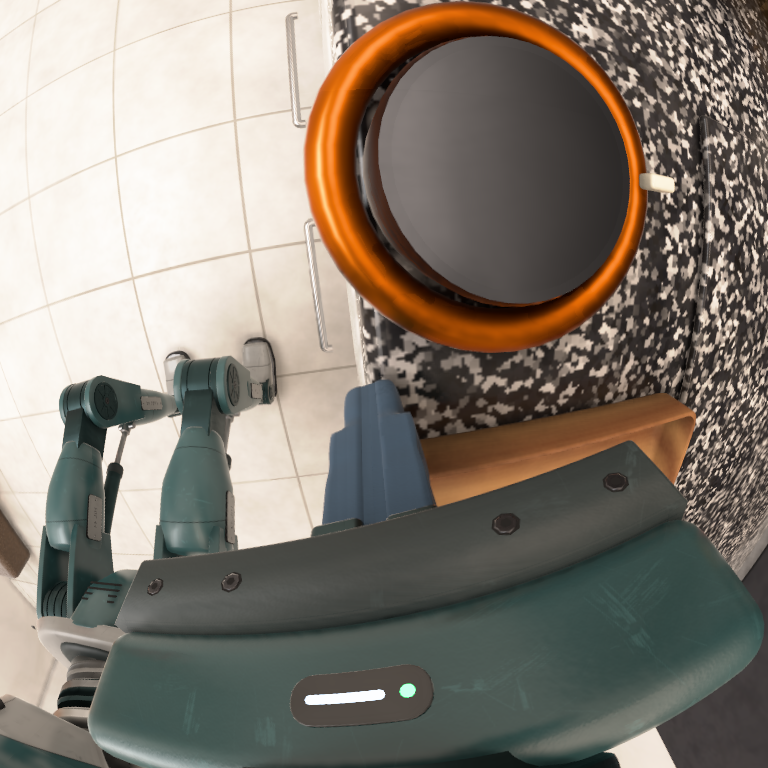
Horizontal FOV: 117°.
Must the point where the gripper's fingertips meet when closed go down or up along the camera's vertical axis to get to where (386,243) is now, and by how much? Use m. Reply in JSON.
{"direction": "up", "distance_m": 0.058}

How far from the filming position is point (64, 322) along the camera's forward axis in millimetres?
911

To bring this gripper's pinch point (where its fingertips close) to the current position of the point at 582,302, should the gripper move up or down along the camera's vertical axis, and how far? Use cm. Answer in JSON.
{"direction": "up", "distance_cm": 3.7}

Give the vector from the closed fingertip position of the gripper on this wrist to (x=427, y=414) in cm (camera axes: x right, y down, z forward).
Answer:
(2.2, 0.5, 0.6)

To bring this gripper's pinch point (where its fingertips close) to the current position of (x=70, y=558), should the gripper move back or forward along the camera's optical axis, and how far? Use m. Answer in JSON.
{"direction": "forward", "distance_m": 0.241}

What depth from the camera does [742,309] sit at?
152 millimetres

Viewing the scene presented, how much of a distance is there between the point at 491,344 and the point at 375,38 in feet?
0.344

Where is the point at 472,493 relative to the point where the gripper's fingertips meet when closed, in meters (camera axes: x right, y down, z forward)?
(0.047, 0.046, 0.025)

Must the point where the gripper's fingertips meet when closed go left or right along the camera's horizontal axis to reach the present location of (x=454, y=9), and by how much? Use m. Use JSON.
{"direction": "right", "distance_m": 0.025}

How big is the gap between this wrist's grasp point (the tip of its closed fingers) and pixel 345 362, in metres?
0.968

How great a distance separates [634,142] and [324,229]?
0.117 meters

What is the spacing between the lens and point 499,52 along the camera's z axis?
0.075m

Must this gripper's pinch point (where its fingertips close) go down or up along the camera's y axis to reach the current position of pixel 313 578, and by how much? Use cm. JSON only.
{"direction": "down", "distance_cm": 2.4}

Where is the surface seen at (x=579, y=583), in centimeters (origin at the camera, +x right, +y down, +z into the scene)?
(2.6, 2.7, 4.1)

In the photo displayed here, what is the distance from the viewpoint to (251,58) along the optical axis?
2.311 ft

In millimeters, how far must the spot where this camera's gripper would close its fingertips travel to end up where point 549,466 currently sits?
99

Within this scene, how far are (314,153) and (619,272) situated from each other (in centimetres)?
11.2

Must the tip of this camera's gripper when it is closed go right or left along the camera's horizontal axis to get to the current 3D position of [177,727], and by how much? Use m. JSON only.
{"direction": "left", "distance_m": 0.027}

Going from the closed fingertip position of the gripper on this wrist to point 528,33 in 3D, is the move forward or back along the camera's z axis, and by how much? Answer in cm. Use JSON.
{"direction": "back", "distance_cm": 7.5}

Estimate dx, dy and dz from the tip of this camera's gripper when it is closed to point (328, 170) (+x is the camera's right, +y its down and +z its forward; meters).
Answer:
(-0.012, -0.068, -0.060)
